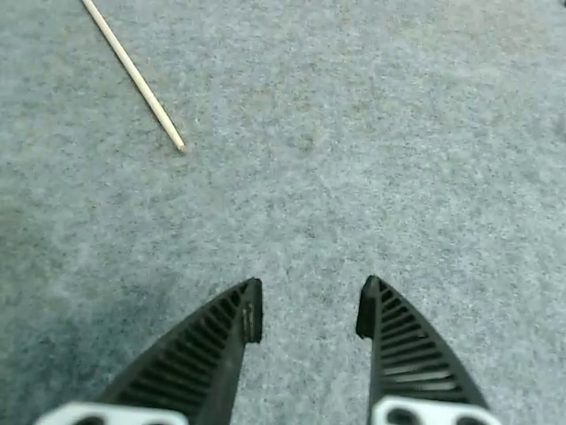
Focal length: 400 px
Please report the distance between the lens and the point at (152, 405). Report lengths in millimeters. 79
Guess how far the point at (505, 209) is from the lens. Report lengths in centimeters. 23.8
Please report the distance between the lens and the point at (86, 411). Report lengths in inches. 2.8
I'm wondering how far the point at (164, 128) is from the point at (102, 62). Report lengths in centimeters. 7.0
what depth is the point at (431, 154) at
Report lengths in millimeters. 254
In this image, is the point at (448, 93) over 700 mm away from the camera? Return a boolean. False
